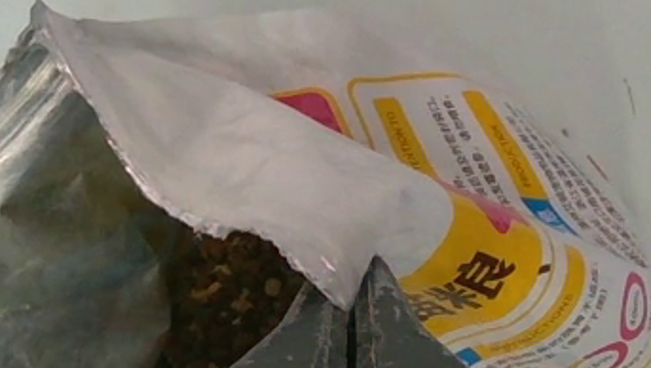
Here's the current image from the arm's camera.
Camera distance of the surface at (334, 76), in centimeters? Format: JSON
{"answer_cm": 20.9}

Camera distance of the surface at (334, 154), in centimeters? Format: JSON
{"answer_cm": 14.9}

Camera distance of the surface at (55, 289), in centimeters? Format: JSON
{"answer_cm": 26.0}

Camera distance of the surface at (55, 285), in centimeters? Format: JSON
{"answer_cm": 25.9}

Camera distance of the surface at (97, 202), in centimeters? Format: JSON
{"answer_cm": 25.1}

